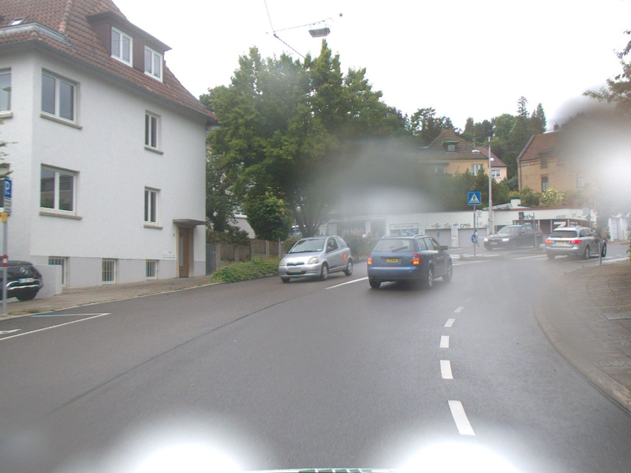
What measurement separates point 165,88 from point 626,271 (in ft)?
63.1

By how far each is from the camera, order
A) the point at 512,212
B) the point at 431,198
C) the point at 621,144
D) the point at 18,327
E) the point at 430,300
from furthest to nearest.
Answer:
the point at 431,198 → the point at 512,212 → the point at 430,300 → the point at 18,327 → the point at 621,144

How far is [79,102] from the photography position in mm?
22235

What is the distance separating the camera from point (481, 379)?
6927mm

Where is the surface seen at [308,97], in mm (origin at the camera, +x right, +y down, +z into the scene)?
(-310, -6202, 29803)

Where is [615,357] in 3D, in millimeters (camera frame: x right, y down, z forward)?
(3591, 1378, 7618)

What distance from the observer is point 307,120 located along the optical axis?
32.5 metres

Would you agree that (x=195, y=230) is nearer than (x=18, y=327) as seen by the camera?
No

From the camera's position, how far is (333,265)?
2261 centimetres

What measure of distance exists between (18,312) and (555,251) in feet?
74.5

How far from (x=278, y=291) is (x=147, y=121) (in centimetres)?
1549

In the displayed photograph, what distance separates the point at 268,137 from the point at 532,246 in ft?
50.7

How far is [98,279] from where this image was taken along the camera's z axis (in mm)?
22784

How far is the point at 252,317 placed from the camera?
38.9 ft

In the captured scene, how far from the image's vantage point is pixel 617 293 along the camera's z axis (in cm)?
1369

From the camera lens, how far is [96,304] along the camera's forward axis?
16850 mm

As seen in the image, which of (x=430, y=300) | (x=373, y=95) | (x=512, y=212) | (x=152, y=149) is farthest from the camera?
(x=512, y=212)

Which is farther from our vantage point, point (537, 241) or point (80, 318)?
point (537, 241)

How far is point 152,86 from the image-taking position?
25997 millimetres

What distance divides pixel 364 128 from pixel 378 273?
16185mm

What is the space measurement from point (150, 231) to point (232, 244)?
828 centimetres

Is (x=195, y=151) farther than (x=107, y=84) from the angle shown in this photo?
Yes

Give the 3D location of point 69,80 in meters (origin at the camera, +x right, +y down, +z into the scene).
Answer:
(-8.44, -5.10, 21.85)
